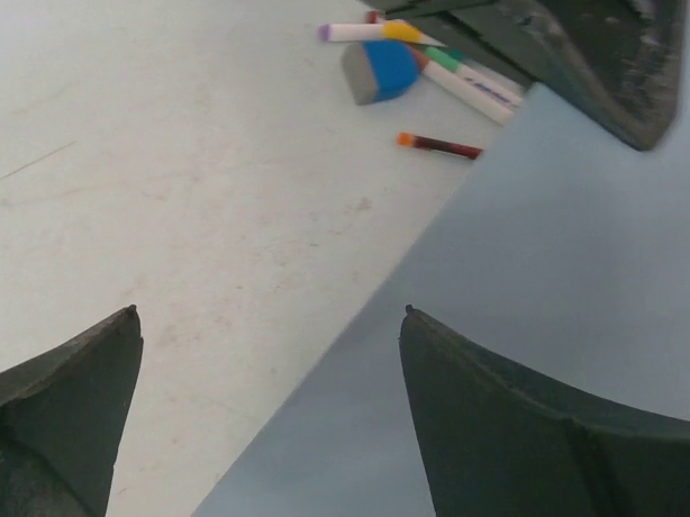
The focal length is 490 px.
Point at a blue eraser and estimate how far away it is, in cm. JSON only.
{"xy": [381, 71], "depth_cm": 36.9}
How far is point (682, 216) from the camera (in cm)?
15.7
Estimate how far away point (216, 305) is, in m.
0.327
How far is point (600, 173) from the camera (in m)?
0.141
